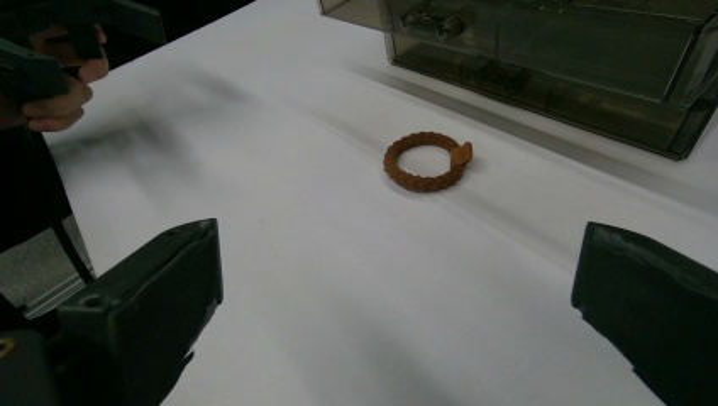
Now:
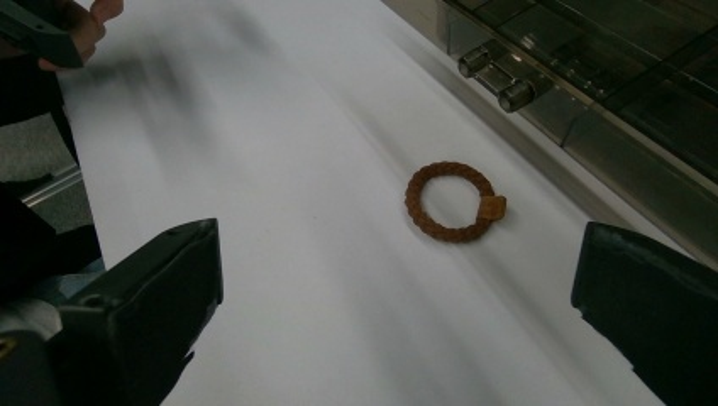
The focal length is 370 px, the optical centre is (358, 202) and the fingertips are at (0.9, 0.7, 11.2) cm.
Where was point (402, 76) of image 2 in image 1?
[363, 91]
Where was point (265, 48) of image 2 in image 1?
[238, 96]
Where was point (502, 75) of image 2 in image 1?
[436, 19]
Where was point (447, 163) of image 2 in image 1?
[415, 134]
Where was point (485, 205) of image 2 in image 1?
[454, 155]
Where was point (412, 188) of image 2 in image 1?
[388, 157]
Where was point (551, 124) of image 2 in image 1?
[486, 38]
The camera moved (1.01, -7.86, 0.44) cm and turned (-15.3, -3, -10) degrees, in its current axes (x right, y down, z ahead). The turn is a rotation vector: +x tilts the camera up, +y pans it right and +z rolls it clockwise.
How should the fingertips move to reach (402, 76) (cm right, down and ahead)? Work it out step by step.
Same point in image 1: (363, 91)
Lens distortion: small
Without the rotation = (363, 91) rotated by (15.3, 3, 10) degrees = (416, -24)
Parallax in y = -24 - 76 = -100 px
Pixels from centre = -24 - 202 = -226 px
Depth = (focal length * move down - pixels from centre * move ahead) / parallax = (370 * (-7.86) - (-226) * 0.44) / (-100) = (-2908.2 - (-99.44)) / (-100) = -2808.76 / (-100) = 28.1 cm
Right of the camera = (x - centre x) * depth / focal length = (402 - 358) * 28.1 / 370 = 3.3 cm
Down from the camera = (y - centre y) * depth / focal length = (76 - 202) * 28.1 / 370 = -9.6 cm
Offset = (right, down, depth) - fingertips = (3.3, -9.6, 28.1) - (0.9, 0.7, 11.2) = (2.4, -10.3, 16.9) cm
Between the fingers? no
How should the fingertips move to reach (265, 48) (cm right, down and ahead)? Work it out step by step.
Same point in image 1: (238, 96)
Lens distortion: small
Without the rotation = (238, 96) rotated by (15.3, 3, 10) degrees = (277, -41)
Parallax in y = -41 - 48 = -89 px
Pixels from centre = -41 - 202 = -243 px
Depth = (focal length * move down - pixels from centre * move ahead) / parallax = (370 * (-7.86) - (-243) * 0.44) / (-89) = (-2908.2 - (-106.92)) / (-89) = -2801.28 / (-89) = 31.5 cm
Right of the camera ≈ -8.0 cm
Down from the camera ≈ -13.3 cm
Offset = (right, down, depth) - fingertips = (-8.0, -13.3, 31.5) - (0.9, 0.7, 11.2) = (-8.9, -14.0, 20.3) cm
Between the fingers? no
